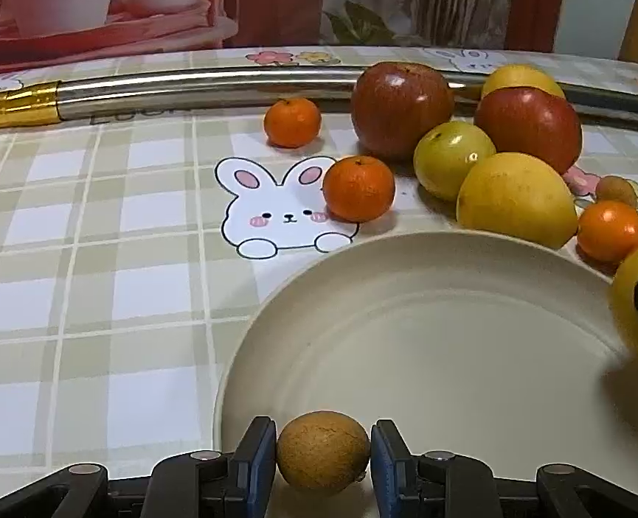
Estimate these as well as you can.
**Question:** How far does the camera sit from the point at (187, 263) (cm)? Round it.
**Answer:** 26 cm

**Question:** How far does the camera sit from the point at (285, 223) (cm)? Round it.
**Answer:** 29 cm

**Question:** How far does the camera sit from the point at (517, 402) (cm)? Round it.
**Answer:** 21 cm

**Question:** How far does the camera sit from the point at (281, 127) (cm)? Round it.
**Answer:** 33 cm

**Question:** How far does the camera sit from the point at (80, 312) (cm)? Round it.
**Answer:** 23 cm

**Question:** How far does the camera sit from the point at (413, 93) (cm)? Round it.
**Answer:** 31 cm

